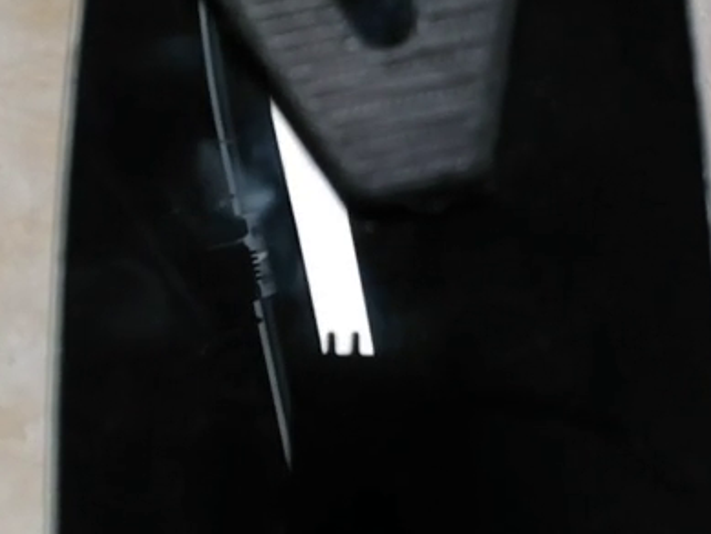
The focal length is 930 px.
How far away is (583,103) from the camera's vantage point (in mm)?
97

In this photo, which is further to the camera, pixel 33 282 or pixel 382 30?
pixel 33 282

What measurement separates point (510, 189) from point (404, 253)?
13 mm

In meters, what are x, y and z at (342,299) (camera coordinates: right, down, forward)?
(-0.001, 0.003, 0.093)

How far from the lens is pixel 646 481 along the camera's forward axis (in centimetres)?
8.9

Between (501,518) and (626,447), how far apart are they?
14 millimetres

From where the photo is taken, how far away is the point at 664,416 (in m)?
0.091

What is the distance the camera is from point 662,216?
9.4cm

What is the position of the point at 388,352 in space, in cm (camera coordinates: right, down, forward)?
(0.3, 0.8, 9.2)

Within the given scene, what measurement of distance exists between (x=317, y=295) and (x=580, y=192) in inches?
1.15

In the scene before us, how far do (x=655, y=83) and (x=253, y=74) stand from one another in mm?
43

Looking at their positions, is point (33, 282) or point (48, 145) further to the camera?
point (48, 145)

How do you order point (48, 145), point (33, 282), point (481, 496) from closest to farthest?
point (481, 496), point (33, 282), point (48, 145)

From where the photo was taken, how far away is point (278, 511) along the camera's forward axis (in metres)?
0.089

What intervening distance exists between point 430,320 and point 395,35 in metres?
0.028

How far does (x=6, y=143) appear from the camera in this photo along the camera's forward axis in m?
0.262

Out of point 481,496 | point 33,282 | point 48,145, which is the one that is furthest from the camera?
point 48,145

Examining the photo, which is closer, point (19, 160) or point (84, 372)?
point (84, 372)

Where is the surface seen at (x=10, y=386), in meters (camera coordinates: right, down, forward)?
(-0.087, 0.031, 0.228)

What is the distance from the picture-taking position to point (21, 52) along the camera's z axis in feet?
0.918

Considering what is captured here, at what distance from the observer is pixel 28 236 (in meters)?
0.250

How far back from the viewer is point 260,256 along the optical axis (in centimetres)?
9.4
